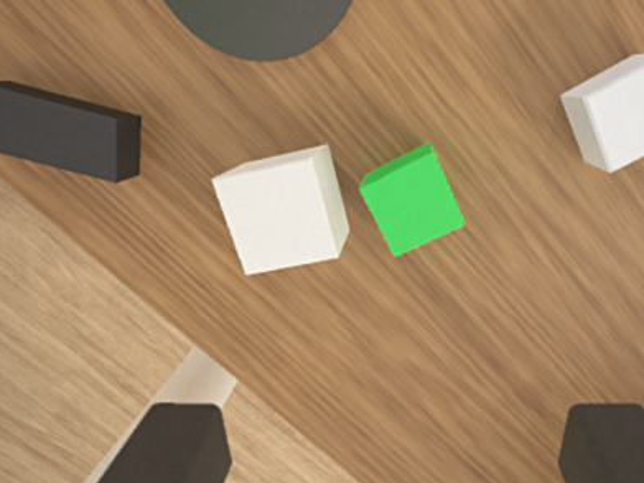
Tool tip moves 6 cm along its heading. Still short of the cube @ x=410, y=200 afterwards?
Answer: Yes
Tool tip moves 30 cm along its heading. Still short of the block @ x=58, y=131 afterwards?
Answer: No
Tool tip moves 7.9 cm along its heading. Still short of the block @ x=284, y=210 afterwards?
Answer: Yes
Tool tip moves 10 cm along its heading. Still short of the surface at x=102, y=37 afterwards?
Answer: Yes
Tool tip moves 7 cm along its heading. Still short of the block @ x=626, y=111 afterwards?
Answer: Yes
